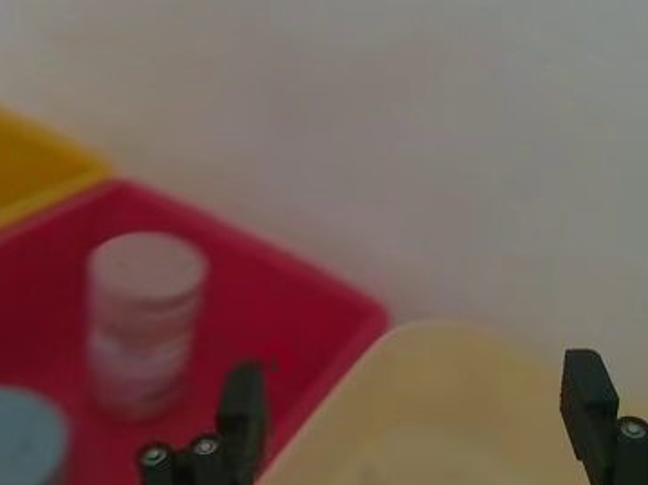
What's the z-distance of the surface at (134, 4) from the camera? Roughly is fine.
Approx. 17 inches
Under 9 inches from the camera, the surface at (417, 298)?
No
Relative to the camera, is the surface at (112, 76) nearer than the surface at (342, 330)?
No
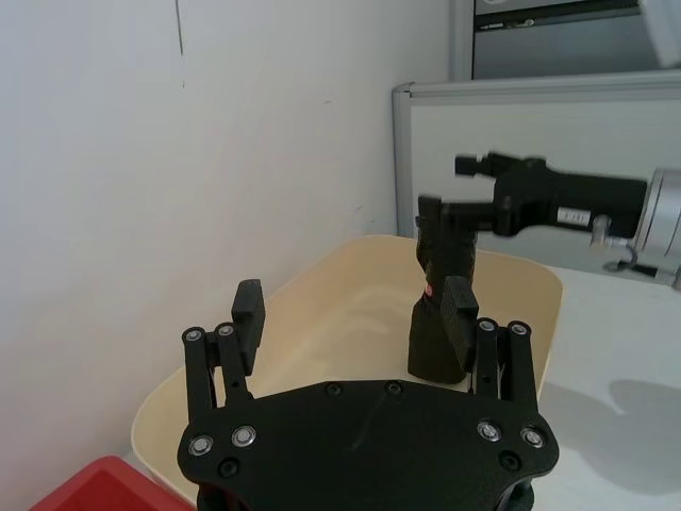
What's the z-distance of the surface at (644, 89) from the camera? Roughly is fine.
Approx. 18 inches
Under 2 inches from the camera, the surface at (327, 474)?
No
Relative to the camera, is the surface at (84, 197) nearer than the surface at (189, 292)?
Yes
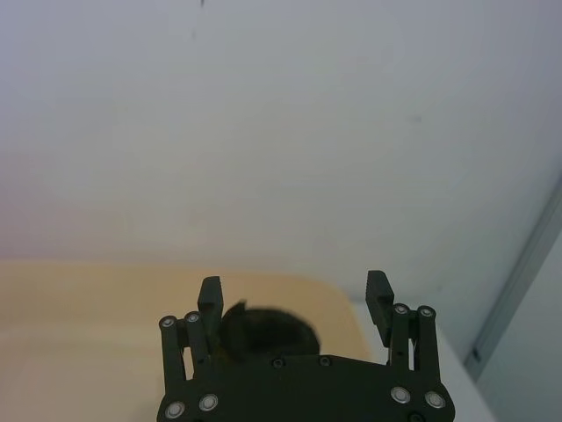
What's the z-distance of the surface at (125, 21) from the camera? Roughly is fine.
Approx. 11 inches
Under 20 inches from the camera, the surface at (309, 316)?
Yes
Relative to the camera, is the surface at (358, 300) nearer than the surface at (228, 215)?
No
